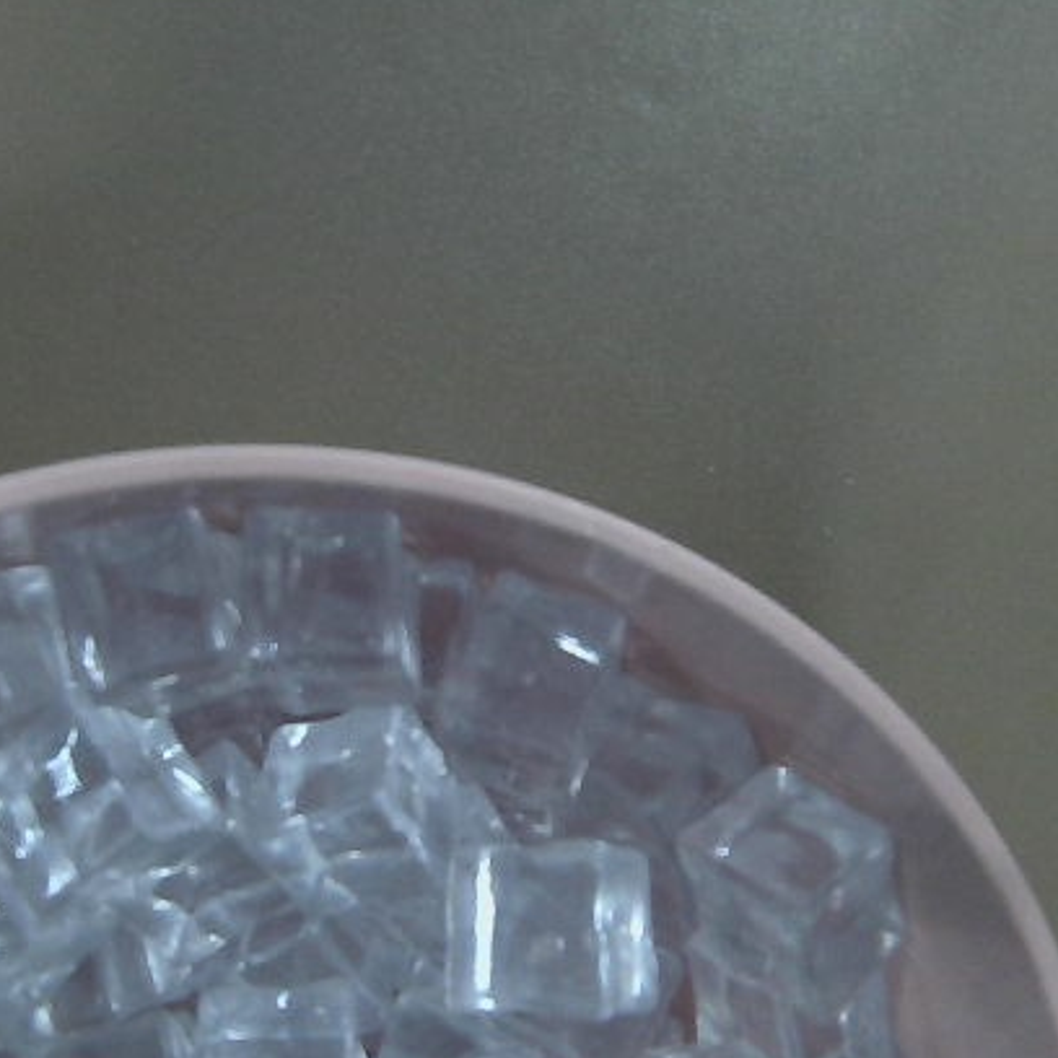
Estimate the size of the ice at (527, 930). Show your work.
True size ≈ 2.8 cm
Edges: (447, 930), (649, 930)
Size in pixels = 649 - 447 = 202 px
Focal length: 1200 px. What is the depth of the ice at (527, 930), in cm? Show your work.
Depth = focal length × true size / size in pixels = 1200 × 2.8 / 202 = 16.6 cm
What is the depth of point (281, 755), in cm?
16.1
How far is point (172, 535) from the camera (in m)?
0.141
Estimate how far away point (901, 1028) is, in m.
0.169
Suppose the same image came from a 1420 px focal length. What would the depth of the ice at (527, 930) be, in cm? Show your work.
Depth = focal length × true size / size in pixels = 1420 × 2.8 / 202 = 19.7 cm
